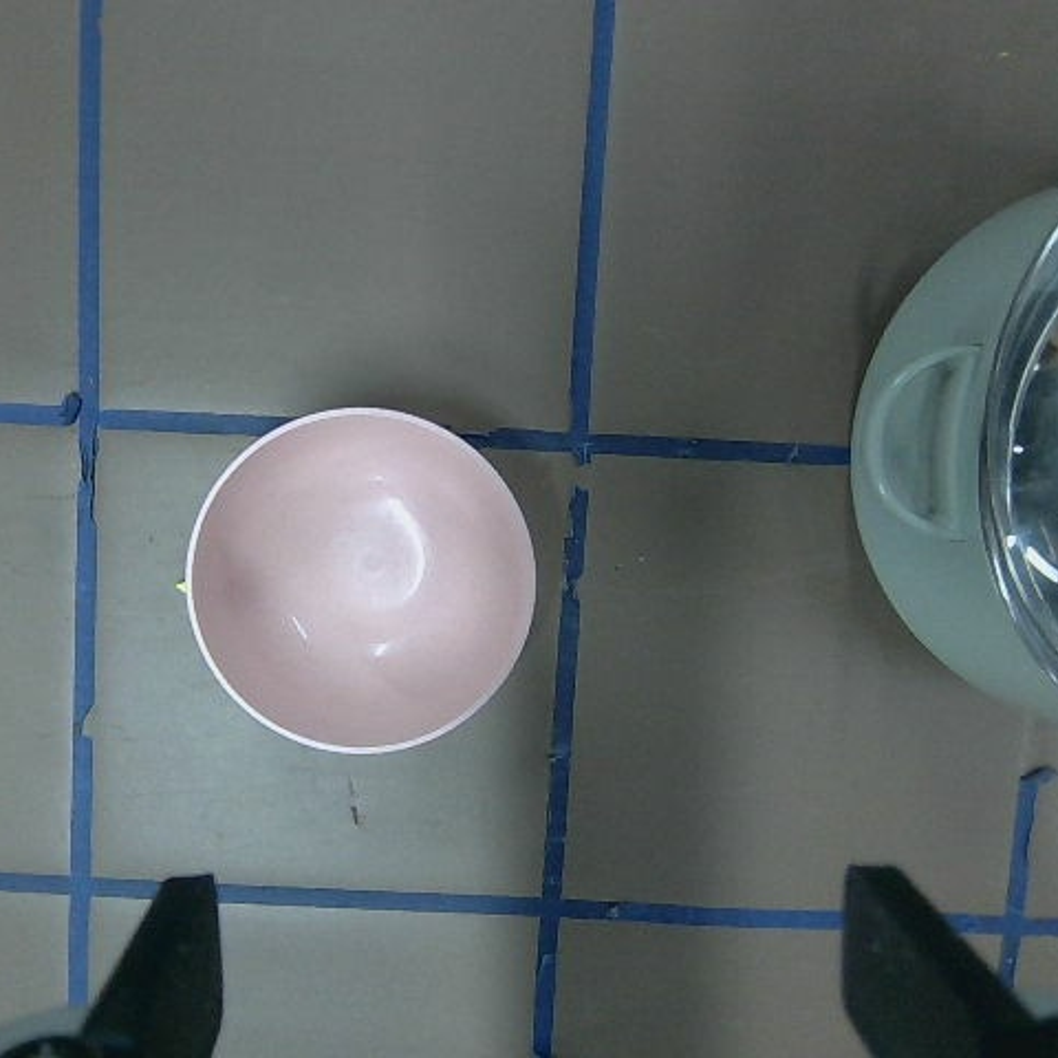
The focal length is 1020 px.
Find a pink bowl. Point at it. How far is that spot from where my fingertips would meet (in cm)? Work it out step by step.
Where the fingertips would meet: pixel (523, 898), depth ≈ 16.0 cm
Pink bowl: pixel (362, 571), depth ≈ 49.4 cm
Forward = object depth - fingertip depth = 49.4 - 16.0 = 33.4 cm
Right of the fingertips ≈ -5.3 cm
Down from the fingertips ≈ -3.7 cm
Distance = √(forward² + right² + down²) = √(33.4² + (-5.3)² + (-3.7)²) = 34.0 cm
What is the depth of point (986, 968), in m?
0.116
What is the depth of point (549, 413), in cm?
49.4
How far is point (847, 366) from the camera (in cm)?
49.2
